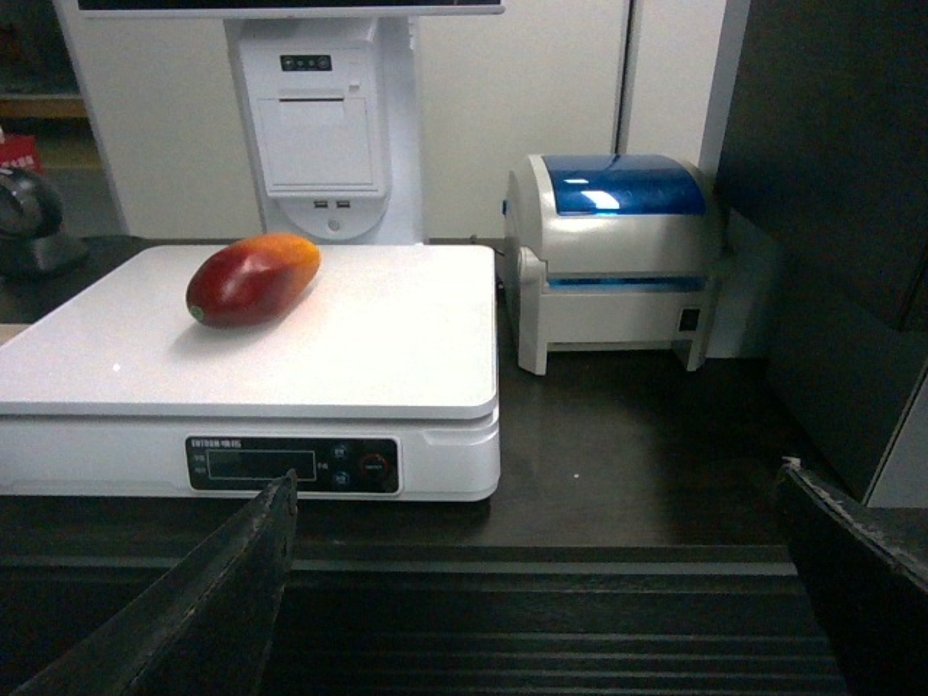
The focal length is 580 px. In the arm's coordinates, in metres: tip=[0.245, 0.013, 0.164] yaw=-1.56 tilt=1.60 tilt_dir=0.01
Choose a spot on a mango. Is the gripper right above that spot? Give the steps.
Mango: pixel (253, 282)
Where the gripper would land: below the picture
Offset right in the picture ≈ -0.166 m
Offset up in the picture ≈ 0.296 m
Picture right, in the arm's axes = (cos(yaw), sin(yaw)) = (cos(-1.56), sin(-1.56)) = (0.011, -1.000)
Picture up, in the arm's axes = (-sin(yaw), cos(yaw)) = (1.000, 0.011)
Move = offset right × picture right + offset up × picture up = -0.166 × (0.011, -1.000) + 0.296 × (1.000, 0.011) = (0.294, 0.169) m
Target = tip + move = (0.245, 0.013) + (0.294, 0.169) = (0.539, 0.182) m
Distance to move = √(0.294² + 0.169²) = 0.339 m
Lined up (within 0.02 m)? 0.339 ≥ 0.02, so no
